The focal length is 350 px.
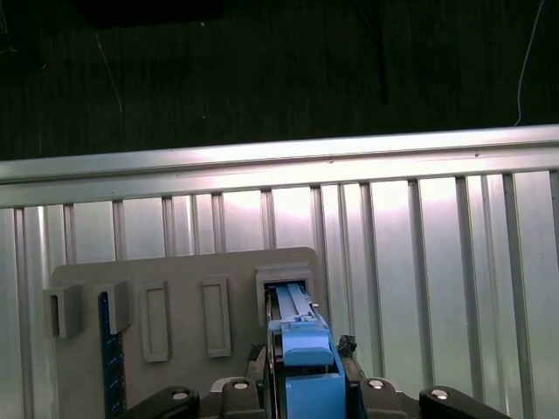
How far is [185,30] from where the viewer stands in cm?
108.3

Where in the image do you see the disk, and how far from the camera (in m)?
(292, 306), 0.185 m

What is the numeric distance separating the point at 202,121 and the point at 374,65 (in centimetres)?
57.4

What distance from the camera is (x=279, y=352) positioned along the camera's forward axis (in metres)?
0.128

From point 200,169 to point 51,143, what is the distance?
3.444ft

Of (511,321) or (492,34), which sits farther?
(492,34)

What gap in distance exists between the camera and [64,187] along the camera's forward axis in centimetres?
27.3

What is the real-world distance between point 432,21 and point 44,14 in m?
1.237

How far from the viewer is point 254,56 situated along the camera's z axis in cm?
108.6

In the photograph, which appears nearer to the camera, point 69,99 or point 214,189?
point 214,189

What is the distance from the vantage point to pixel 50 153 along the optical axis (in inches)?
42.35

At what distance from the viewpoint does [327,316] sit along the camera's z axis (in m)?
0.276

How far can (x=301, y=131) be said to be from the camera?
1.082 metres

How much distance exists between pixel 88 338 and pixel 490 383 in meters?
0.319

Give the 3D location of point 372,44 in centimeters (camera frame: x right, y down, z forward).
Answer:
(29.7, -54.1, 109.6)

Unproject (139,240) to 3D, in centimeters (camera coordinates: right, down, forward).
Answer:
(-11.1, 2.1, 27.3)

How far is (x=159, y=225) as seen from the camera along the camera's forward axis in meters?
0.274

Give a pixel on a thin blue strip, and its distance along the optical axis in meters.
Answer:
(110,349), 0.244 meters
